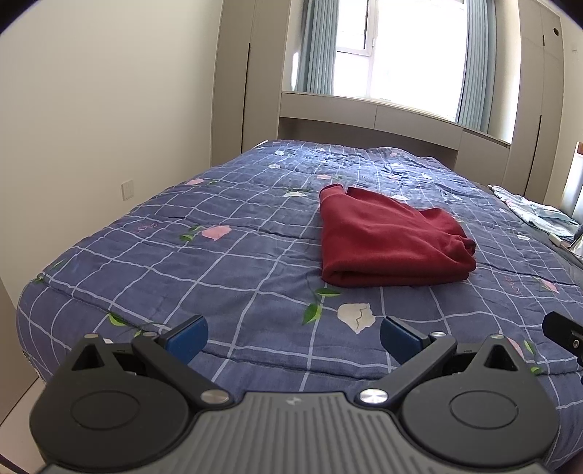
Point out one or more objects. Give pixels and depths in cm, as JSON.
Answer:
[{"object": "dark red garment", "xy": [390, 240], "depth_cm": 32.7}, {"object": "wall", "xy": [91, 127], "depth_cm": 83.4}]

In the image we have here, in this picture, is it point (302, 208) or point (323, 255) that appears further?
point (302, 208)

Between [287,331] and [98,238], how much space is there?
0.319 meters

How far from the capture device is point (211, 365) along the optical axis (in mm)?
191

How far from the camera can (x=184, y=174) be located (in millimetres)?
1680

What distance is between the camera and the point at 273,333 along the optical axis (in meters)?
0.227

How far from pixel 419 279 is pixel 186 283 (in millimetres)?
268

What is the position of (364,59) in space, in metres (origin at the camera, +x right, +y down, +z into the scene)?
(0.596, -1.645, 1.828)

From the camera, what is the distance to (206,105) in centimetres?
170.6

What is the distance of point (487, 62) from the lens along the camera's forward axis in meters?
1.488

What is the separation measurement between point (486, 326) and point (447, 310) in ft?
0.166

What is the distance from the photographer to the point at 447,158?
5.657ft

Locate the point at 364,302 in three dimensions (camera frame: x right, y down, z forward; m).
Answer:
(0.075, 0.053, 0.280)

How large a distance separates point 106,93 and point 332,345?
4.389 ft

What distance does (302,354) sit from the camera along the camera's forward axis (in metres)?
0.210

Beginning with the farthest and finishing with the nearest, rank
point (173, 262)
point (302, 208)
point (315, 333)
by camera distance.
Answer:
point (302, 208) → point (173, 262) → point (315, 333)

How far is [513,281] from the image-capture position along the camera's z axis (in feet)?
1.088

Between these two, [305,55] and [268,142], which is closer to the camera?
[268,142]
